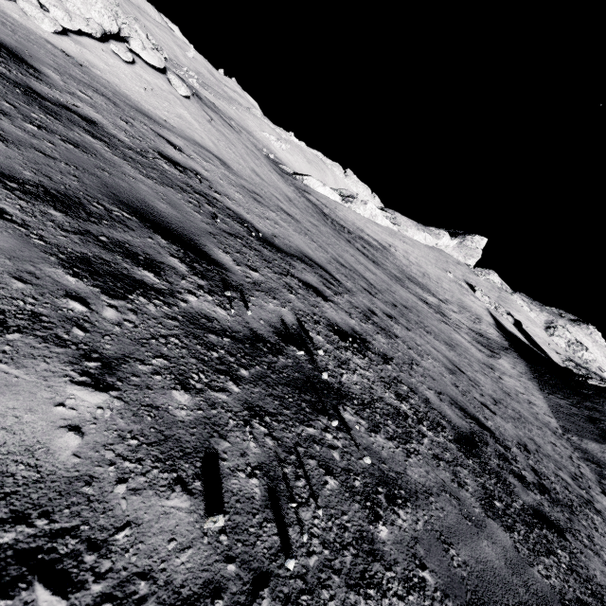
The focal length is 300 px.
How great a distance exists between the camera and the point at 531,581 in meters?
2.17

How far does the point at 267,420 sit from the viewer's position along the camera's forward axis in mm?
1667

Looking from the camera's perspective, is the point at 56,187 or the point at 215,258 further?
the point at 215,258

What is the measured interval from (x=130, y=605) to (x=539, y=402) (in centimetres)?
1918

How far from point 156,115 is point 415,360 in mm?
7890

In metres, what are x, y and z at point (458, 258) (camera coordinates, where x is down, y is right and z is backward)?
(-6.71, 23.74, -46.19)

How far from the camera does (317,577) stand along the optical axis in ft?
3.67

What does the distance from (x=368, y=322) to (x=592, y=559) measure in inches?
158

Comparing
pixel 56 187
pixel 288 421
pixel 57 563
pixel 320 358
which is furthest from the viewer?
pixel 320 358

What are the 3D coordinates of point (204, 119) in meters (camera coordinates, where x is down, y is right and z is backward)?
(-5.71, -3.08, -9.44)

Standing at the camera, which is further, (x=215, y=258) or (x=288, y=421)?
(x=215, y=258)

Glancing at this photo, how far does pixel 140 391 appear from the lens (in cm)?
127

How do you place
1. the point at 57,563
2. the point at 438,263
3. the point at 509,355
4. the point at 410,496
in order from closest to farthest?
1. the point at 57,563
2. the point at 410,496
3. the point at 509,355
4. the point at 438,263

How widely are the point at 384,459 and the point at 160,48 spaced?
13.6 m

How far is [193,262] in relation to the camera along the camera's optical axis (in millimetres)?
2658

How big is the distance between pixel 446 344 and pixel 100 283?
1179 centimetres

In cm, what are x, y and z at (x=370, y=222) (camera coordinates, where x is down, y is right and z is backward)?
(-833, 705, -3155)

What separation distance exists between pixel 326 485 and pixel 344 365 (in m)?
1.70

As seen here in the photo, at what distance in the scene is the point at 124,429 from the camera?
109 cm

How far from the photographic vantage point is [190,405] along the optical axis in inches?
54.6

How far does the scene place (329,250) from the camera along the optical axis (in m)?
9.39

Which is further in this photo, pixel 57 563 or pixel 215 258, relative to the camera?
pixel 215 258

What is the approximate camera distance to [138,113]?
5984 millimetres
